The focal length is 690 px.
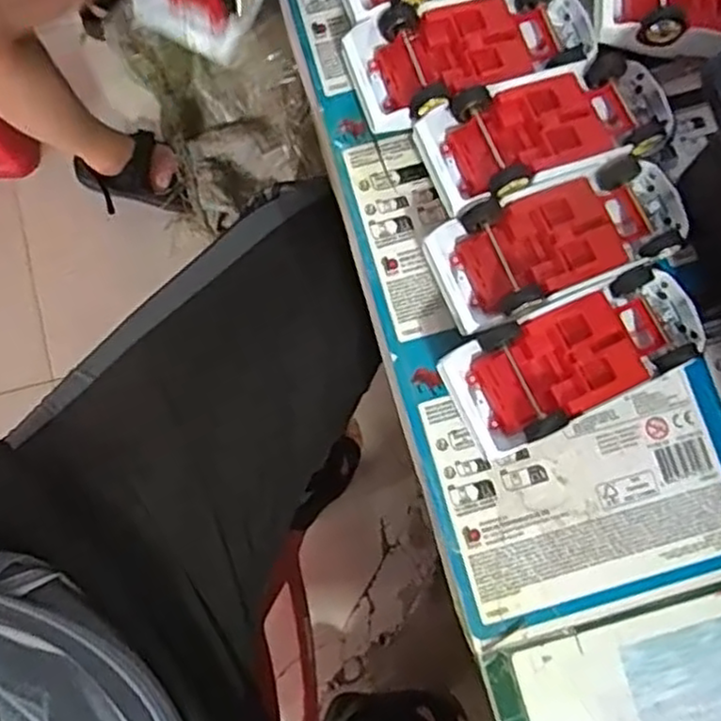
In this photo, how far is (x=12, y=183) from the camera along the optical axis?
1.10 metres

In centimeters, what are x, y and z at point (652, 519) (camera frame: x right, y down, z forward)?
(14.1, 7.7, 33.4)

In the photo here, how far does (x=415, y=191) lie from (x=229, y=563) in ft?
0.88

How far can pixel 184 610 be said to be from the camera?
1.469 feet

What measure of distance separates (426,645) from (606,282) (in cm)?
80.6

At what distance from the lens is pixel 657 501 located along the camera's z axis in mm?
335

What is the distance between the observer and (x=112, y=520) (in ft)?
1.45

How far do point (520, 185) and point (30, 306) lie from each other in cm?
98.1

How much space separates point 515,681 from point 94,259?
981 mm

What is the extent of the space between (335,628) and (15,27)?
88.8 cm

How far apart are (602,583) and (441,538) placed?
7.9 centimetres

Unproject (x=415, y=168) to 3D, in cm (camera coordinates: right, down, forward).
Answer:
(2.9, -10.2, 36.8)

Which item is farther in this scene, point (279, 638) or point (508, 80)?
point (279, 638)

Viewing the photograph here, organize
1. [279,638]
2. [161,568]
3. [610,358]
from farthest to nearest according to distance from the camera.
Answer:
[279,638] > [161,568] > [610,358]

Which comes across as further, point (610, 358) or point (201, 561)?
point (201, 561)

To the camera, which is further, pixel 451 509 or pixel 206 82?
pixel 206 82

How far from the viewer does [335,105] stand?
1.233 ft

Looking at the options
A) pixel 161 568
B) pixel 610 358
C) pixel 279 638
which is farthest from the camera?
pixel 279 638

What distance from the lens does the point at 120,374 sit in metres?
0.47

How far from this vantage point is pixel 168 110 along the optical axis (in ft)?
3.54

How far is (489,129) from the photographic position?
34.8 centimetres

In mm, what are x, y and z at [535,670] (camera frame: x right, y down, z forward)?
(82, 145, 323)

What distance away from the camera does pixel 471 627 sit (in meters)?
0.33
